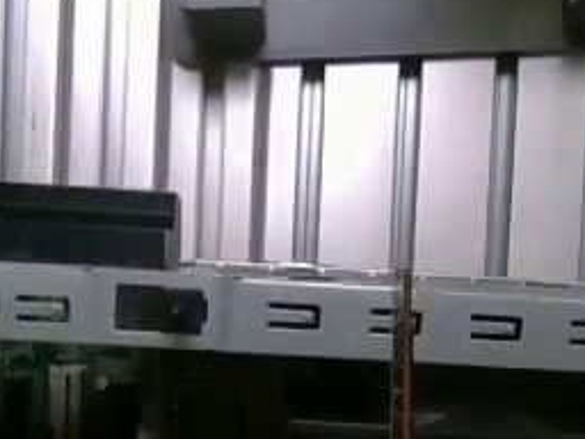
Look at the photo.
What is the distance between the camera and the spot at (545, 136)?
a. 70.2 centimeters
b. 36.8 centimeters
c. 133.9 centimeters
b

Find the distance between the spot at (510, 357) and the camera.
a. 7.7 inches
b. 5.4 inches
a

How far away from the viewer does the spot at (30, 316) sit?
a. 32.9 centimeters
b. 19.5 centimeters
b

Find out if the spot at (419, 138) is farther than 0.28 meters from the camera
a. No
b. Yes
b

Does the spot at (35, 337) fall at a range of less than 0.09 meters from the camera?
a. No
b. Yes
a

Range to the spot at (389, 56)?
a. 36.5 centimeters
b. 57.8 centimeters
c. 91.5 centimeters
a

